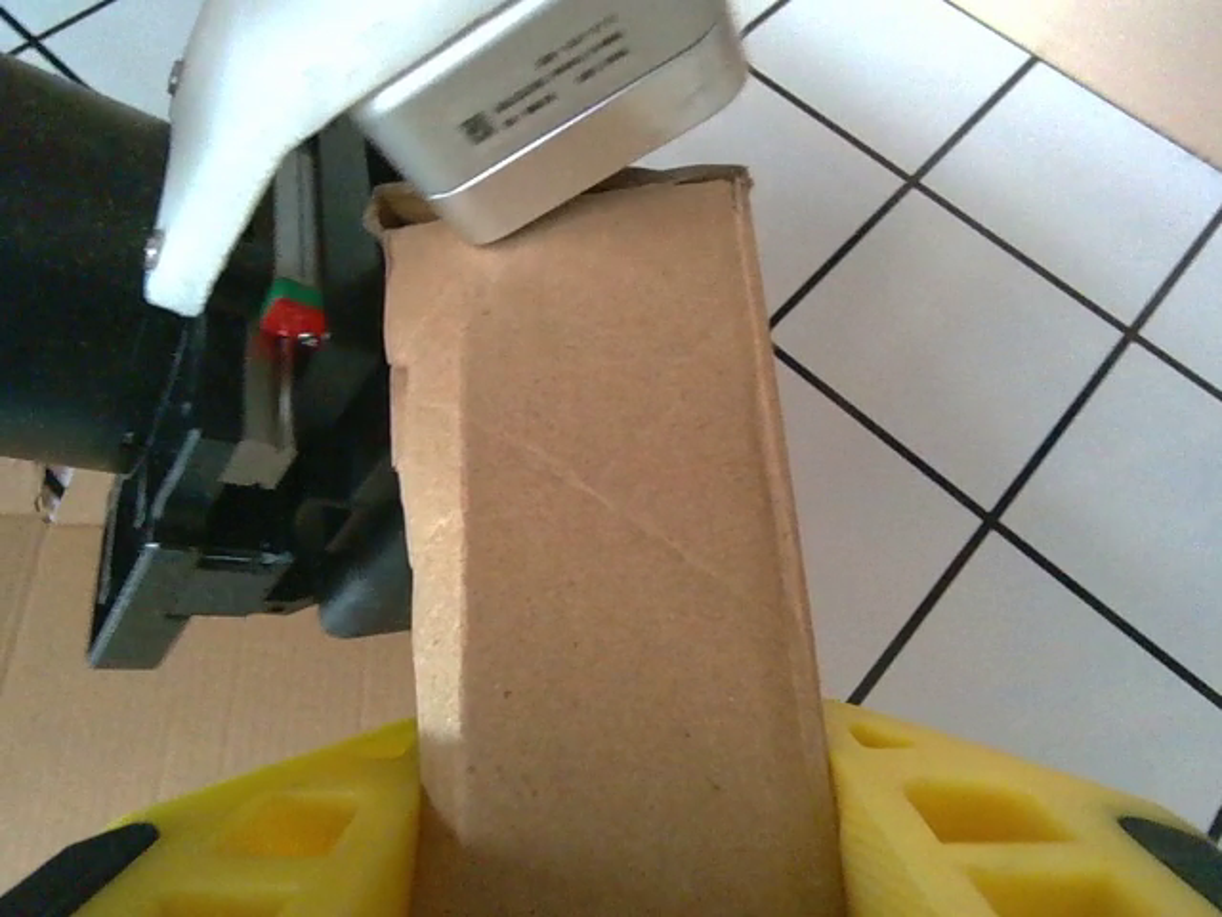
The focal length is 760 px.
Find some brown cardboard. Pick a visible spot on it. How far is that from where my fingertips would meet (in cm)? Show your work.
Where the fingertips would meet: at (627, 745), depth ≈ 9.3 cm
Brown cardboard: at (625, 759), depth ≈ 7.3 cm
Forward = object depth - fingertip depth = 7.3 - 9.3 = -2.0 cm
Right of the fingertips ≈ -0.1 cm
Down from the fingertips ≈ -0.6 cm
Straight-line distance = sqrt(forward^2 + right^2 + down^2) = sqrt((-2.0)^2 + (-0.1)^2 + (-0.6)^2) = 2.1 cm
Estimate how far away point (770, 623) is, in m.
0.078
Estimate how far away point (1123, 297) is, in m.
0.284
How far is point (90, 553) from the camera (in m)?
0.229
